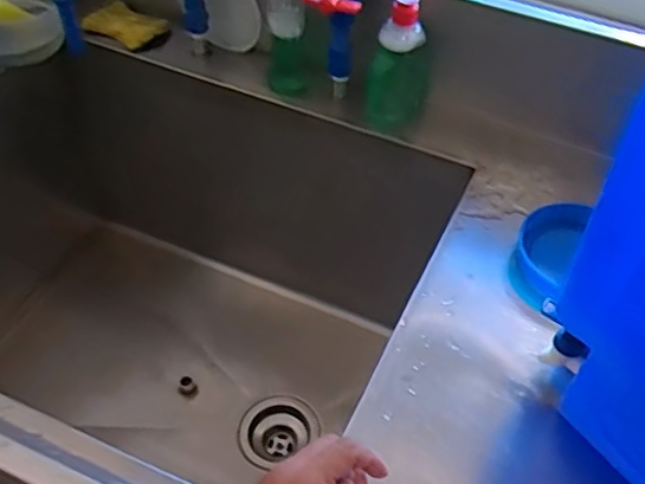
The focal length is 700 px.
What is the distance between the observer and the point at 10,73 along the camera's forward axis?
2.937 feet

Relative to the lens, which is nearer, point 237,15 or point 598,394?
point 598,394

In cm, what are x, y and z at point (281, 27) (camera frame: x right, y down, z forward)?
(-4.7, -25.1, 82.5)

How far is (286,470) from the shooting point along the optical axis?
19.16 inches

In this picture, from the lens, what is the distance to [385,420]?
597 mm

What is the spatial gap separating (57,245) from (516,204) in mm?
707

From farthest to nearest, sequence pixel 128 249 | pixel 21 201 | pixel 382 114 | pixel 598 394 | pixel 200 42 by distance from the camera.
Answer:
pixel 128 249
pixel 21 201
pixel 200 42
pixel 382 114
pixel 598 394

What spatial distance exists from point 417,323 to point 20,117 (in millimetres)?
609

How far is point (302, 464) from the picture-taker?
48.8 cm

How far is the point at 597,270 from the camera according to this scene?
0.455 meters

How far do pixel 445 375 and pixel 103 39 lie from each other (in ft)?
2.155

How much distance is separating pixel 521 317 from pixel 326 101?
379mm

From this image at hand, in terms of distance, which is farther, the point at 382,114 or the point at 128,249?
the point at 128,249

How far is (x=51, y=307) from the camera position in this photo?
1.104m

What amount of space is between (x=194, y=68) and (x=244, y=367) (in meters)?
0.460

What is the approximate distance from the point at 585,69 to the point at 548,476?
428mm

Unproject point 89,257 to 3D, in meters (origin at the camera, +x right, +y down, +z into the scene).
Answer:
(-0.367, 0.025, 1.130)

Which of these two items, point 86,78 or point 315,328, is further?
point 315,328

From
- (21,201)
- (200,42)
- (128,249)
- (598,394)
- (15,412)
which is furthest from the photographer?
(128,249)

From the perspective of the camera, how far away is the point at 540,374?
0.616 m

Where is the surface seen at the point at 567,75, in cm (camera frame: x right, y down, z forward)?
(27.1, -18.4, 75.4)

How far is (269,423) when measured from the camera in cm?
102.6

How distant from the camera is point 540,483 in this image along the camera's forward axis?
588 mm
